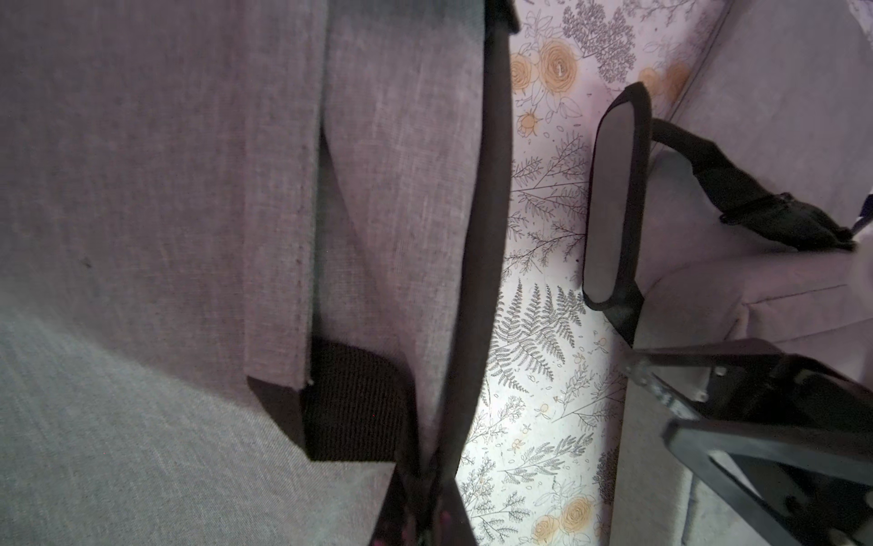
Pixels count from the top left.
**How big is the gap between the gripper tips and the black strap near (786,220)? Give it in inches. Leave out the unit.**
14.3

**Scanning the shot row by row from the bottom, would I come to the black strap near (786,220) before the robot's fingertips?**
no

